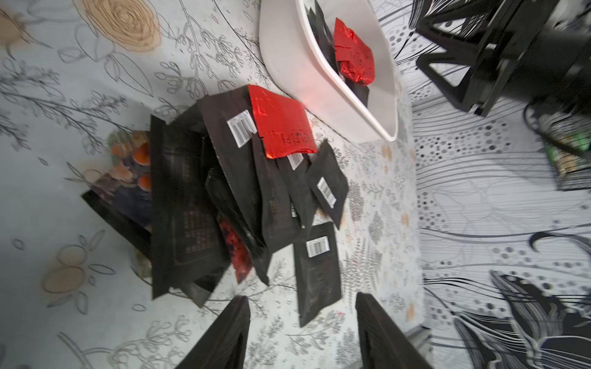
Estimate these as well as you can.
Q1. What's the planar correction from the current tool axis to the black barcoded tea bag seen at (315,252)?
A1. 0.019 meters to the right, then 0.081 meters down.

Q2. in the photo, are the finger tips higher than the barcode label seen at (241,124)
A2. No.

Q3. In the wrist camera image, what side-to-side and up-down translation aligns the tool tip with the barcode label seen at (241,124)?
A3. 0.038 meters to the left, then 0.060 meters up.

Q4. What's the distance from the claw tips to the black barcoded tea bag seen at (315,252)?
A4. Roughly 0.141 meters.

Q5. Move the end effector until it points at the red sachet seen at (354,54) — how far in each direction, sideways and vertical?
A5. 0.074 meters to the right, then 0.110 meters up.

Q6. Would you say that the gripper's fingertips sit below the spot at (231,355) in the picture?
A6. No.

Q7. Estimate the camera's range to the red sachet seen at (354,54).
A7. Roughly 0.276 meters.

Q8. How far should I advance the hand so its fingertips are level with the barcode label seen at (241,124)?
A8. Roughly 0.077 meters.

